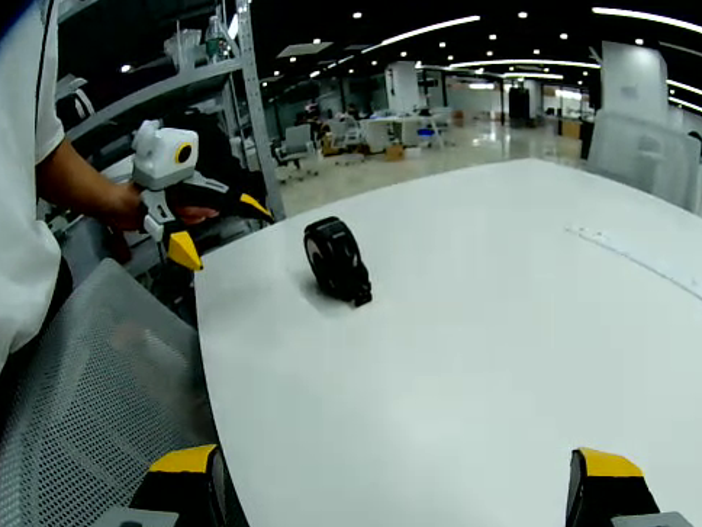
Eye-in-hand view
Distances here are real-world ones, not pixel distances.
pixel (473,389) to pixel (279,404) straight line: 6.4 inches.
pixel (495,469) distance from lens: 5.8 inches.
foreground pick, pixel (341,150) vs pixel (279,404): Pixel (279,404).
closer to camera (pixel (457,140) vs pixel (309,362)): Pixel (309,362).
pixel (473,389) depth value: 8.2 inches.
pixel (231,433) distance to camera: 8.6 inches.
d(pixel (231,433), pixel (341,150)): 213.8 inches.
